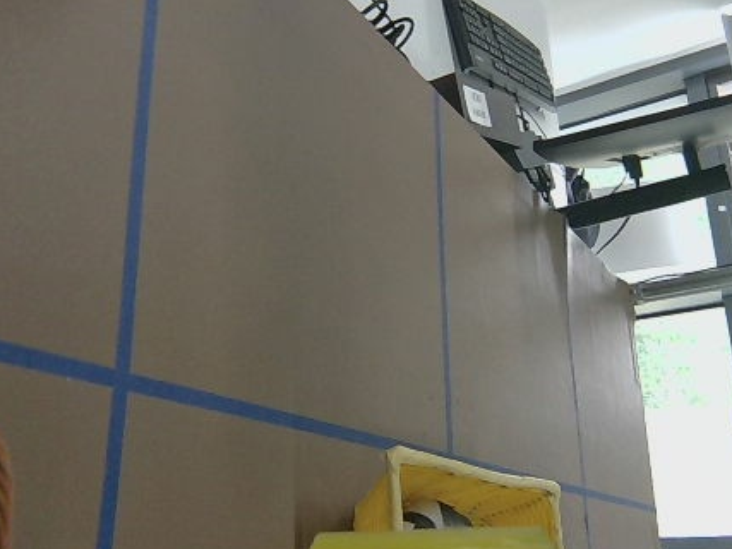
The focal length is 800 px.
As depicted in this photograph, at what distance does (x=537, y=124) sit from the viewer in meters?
1.48

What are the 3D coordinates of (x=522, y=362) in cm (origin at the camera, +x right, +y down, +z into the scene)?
(18.6, 10.5, 94.7)

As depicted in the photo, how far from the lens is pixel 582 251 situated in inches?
50.06

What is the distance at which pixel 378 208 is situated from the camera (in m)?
0.71

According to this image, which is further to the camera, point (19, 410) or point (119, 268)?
point (119, 268)

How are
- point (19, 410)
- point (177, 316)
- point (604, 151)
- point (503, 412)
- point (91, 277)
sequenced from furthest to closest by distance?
point (604, 151), point (503, 412), point (177, 316), point (91, 277), point (19, 410)

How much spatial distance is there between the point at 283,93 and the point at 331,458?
0.28 m

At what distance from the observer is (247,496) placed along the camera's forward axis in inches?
19.33

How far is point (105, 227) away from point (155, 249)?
0.04 metres

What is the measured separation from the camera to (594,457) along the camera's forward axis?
1121 mm

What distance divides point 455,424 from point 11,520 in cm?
52.9

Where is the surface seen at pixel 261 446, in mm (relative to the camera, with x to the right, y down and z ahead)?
(-67, 111, 511)

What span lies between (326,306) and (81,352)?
0.23 metres

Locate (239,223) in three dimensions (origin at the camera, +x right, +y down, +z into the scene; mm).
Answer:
(-85, -34, 534)

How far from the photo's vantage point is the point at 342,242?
2.112 ft

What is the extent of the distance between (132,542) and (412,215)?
43.9cm

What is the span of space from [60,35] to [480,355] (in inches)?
21.56

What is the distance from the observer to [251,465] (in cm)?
49.9

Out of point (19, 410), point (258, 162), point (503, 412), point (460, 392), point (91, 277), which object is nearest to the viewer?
point (19, 410)

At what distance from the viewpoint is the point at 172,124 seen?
496 millimetres

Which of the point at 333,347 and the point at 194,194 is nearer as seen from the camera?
the point at 194,194

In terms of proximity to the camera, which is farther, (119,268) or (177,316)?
(177,316)

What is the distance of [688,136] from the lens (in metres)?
1.09
